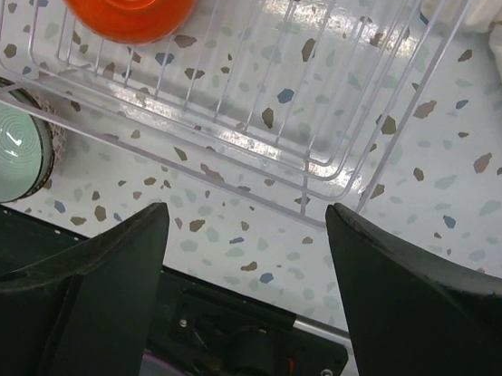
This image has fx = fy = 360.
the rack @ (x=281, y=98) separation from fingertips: 20.5 centimetres
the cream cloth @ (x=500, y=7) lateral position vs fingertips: right 17.2 centimetres
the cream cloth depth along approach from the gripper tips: 15.3 centimetres
